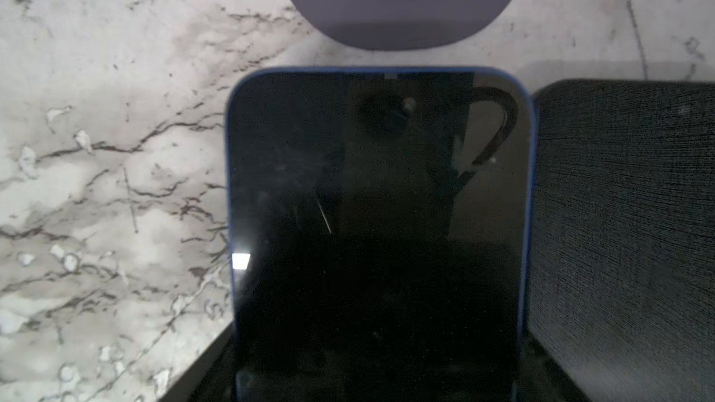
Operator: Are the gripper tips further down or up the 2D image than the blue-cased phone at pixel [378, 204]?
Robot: The gripper tips are further down in the 2D image.
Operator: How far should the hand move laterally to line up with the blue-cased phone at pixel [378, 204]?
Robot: About 0.4cm to the right, I think.
